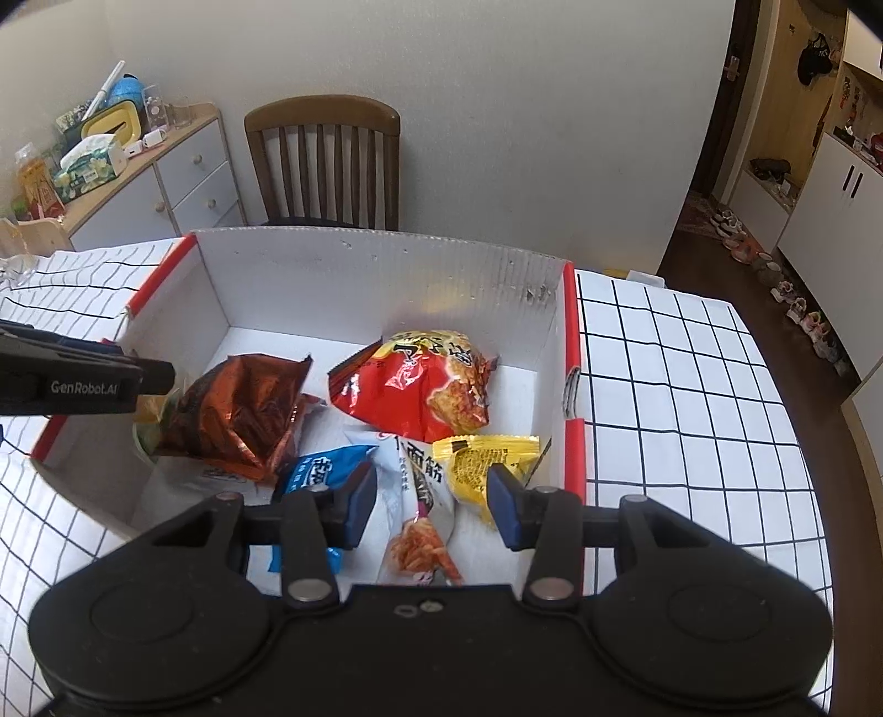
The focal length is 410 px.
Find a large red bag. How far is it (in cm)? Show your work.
Location: (420, 386)
Endpoints: (329, 374), (488, 393)
Size in pixels = √((488 − 329)² + (393 − 374)²) = 160 px
Actual size ≈ 9.5 cm
Depth = focal length × actual size / size in pixels = 410 × 9.5 / 160 = 24.3 cm
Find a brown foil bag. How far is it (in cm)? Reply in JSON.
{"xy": [238, 408], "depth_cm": 20.4}
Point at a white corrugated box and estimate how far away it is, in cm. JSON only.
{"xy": [359, 276], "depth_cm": 27.7}
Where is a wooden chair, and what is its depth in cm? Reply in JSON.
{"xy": [326, 160], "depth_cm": 93.6}
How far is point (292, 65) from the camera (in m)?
0.740
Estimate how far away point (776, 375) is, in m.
1.297
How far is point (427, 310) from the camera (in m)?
0.289
